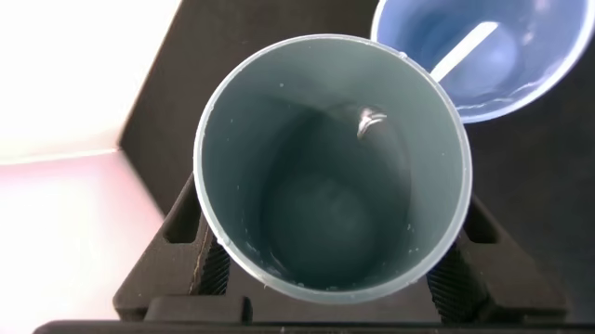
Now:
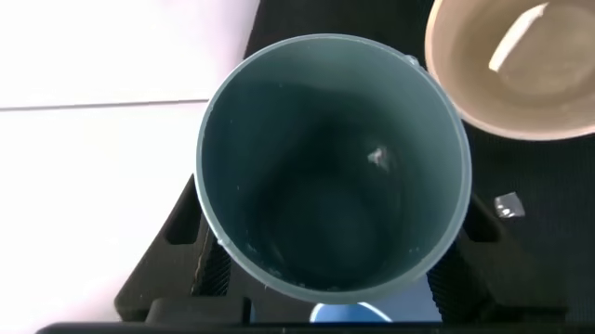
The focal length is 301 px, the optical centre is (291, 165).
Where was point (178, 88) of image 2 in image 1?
out of view
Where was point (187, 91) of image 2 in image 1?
out of view
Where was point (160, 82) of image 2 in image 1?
out of view
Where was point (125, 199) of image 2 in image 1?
out of view
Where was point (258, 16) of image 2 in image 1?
out of view
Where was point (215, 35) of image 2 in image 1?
out of view
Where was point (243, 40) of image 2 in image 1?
out of view
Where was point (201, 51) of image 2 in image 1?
out of view
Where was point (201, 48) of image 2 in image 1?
out of view
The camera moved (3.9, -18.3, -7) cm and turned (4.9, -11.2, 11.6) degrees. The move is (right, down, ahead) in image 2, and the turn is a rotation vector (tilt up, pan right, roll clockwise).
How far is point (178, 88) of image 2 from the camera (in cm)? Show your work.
Same point in image 1: out of view, so can't triangulate
Estimated depth ~ 35.6 cm
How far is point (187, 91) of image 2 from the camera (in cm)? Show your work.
Same point in image 1: out of view, so can't triangulate
Estimated depth ~ 36.3 cm
